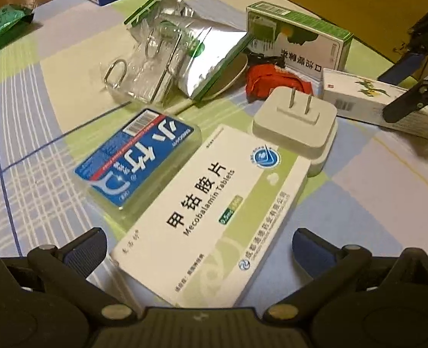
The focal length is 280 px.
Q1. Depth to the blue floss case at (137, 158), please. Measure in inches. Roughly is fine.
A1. 7 in

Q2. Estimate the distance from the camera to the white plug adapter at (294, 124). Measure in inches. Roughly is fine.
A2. 8 in

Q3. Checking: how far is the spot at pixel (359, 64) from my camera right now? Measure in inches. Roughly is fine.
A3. 11 in

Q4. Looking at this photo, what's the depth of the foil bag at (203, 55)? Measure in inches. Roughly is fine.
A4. 10 in

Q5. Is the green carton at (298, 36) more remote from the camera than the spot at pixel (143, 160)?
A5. yes

